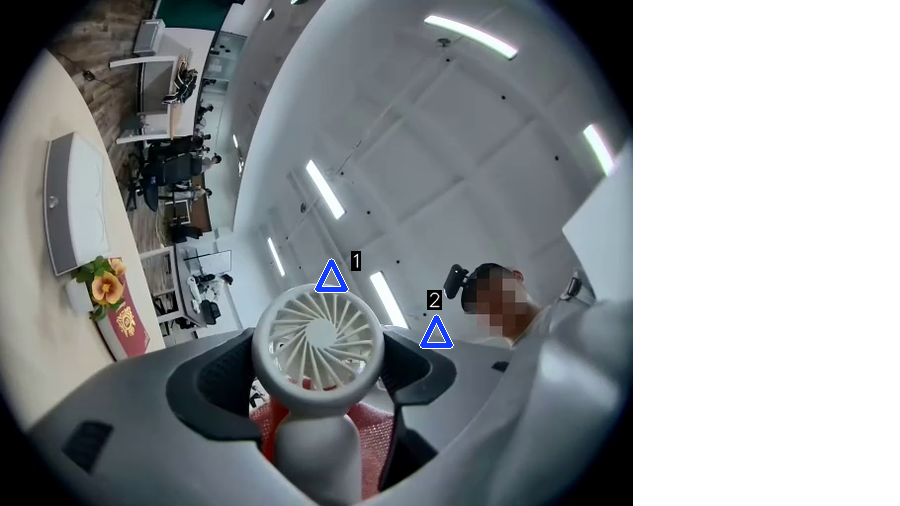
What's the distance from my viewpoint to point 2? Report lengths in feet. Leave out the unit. 6.9
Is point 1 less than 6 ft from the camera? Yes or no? No
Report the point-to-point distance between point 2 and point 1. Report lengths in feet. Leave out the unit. 8.4
